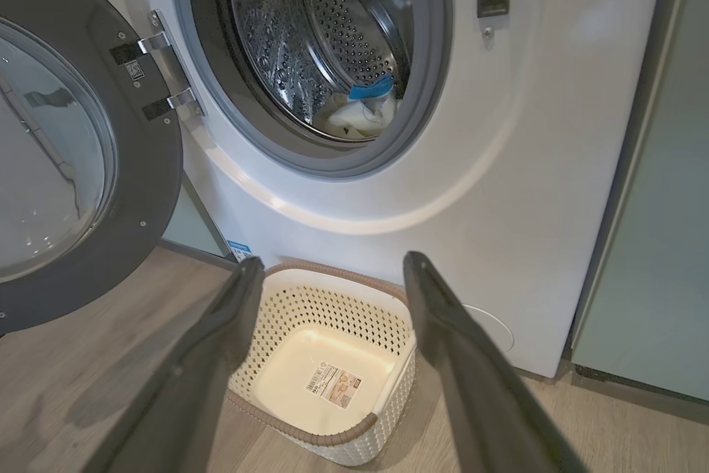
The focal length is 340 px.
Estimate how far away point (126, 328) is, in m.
0.795
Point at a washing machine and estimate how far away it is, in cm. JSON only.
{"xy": [207, 66], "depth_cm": 43.2}
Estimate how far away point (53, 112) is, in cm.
38.8
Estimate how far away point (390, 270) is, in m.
0.479
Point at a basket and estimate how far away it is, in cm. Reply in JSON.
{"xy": [322, 381], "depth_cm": 55.1}
